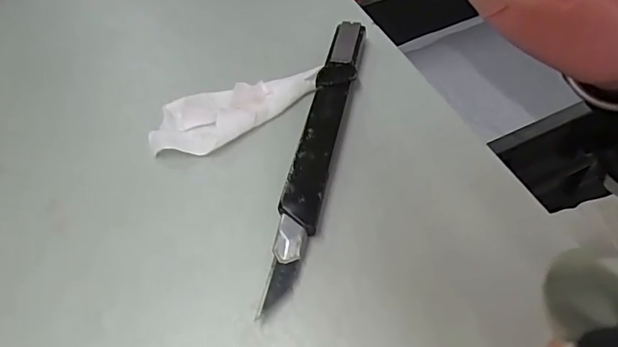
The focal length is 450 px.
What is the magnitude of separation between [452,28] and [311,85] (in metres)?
0.79

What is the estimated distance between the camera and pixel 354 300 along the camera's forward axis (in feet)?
0.48

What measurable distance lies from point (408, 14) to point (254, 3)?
1.862 feet

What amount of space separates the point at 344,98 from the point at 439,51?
0.75m

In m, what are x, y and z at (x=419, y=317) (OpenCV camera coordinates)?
(0.035, 0.045, 0.142)

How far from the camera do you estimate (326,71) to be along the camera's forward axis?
0.21 m

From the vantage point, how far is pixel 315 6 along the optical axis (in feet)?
1.18

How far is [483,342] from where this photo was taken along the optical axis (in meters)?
0.13

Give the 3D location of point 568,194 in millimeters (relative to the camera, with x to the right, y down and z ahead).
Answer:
(425, 35, 743)

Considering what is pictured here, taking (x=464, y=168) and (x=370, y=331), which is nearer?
(x=370, y=331)

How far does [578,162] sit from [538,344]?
24.67 inches

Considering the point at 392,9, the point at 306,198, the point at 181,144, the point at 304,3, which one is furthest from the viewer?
the point at 392,9

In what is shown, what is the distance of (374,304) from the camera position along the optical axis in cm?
14.6

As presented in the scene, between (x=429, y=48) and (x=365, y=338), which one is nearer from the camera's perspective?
(x=365, y=338)

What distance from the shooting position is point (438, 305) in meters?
0.14

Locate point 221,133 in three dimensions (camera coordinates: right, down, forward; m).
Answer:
(-0.038, -0.017, 0.198)

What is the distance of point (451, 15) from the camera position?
2.899ft

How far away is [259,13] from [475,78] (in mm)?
577

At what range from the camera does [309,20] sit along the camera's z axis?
37.1 cm

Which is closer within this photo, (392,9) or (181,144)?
(181,144)

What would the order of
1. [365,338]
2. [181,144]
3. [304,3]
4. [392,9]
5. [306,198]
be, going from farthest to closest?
[392,9], [304,3], [181,144], [306,198], [365,338]

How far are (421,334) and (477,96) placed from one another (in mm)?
723

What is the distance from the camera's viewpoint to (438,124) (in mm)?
195
